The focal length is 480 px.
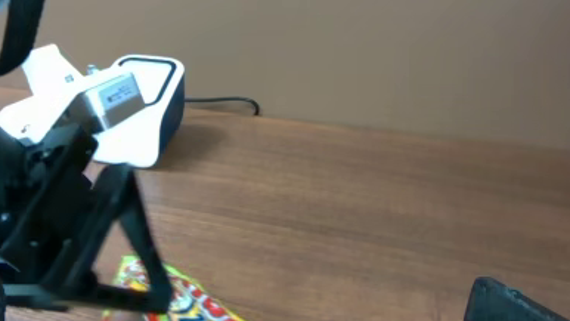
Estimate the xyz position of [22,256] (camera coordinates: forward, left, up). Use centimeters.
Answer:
(16.2, 9.2, -3.4)

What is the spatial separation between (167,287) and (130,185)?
6.0cm

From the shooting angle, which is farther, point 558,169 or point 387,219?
point 558,169

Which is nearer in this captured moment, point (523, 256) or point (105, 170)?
point (105, 170)

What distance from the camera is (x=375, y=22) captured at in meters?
0.566

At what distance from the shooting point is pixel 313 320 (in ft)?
1.122

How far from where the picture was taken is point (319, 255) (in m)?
0.402

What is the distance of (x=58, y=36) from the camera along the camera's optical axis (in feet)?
2.051

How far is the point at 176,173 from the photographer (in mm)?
496

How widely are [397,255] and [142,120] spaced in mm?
273

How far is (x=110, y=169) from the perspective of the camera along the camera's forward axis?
0.210 m

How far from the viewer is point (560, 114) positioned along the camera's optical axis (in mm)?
593

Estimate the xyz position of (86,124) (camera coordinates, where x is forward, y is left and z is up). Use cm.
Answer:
(24.6, 10.6, 1.9)

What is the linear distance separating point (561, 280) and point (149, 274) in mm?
331

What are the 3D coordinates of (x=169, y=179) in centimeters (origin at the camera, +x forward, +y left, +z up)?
(48.4, 11.9, -1.9)

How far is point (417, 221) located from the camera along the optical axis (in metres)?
0.456

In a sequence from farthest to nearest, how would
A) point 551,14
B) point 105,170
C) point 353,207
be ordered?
point 551,14 > point 353,207 > point 105,170

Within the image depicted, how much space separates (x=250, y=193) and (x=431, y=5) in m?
0.298

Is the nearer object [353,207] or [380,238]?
[380,238]

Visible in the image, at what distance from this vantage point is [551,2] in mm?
534

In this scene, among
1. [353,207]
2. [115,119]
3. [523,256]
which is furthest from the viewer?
[353,207]

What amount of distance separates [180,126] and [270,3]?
0.188 m

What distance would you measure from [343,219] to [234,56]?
0.272m
